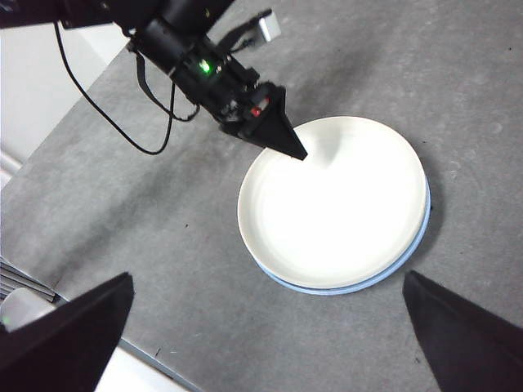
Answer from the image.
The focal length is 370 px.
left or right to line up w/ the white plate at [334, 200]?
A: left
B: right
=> B
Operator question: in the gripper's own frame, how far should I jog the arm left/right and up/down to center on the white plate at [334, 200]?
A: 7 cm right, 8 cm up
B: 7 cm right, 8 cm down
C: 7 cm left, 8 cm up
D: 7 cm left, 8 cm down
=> B
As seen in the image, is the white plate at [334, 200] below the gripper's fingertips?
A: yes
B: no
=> B
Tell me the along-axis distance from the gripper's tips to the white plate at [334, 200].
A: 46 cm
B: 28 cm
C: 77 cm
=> B
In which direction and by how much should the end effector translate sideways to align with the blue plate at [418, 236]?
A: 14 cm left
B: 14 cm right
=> B
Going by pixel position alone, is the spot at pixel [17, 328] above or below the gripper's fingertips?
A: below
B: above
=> A
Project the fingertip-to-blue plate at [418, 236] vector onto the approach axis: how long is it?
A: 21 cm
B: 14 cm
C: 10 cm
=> A
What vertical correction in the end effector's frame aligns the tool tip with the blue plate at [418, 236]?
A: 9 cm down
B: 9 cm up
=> A
